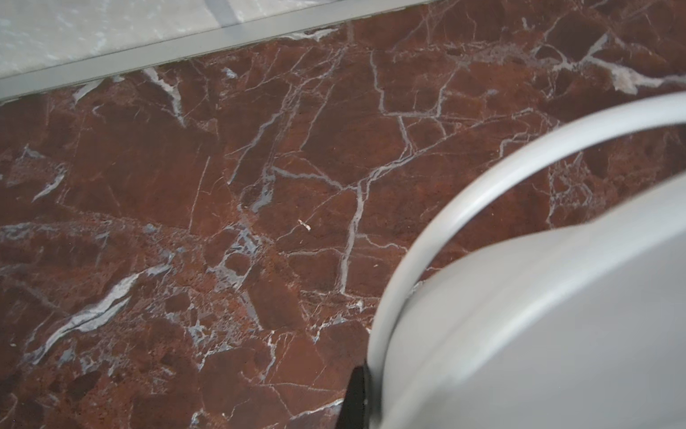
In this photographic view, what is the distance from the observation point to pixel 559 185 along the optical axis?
8.53 inches

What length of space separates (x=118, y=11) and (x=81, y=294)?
0.225 meters

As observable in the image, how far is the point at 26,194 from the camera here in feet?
0.941

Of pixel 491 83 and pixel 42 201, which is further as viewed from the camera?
pixel 42 201

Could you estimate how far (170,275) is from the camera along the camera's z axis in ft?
0.840

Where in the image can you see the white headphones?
[596, 340]

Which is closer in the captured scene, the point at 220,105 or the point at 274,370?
the point at 274,370

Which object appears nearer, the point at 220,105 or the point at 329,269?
the point at 329,269

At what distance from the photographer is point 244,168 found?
0.259 meters

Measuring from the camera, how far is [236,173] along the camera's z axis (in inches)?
10.22

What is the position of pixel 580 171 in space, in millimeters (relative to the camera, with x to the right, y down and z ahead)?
(186, -32, 216)

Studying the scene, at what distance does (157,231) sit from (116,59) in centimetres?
16.2

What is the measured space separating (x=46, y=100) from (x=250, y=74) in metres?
0.187

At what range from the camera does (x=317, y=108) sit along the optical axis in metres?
0.256

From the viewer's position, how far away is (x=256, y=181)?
0.256m

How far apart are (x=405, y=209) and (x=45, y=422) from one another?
314 millimetres

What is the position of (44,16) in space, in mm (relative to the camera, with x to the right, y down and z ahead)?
(-247, -155, 278)

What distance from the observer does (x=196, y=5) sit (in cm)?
28.2
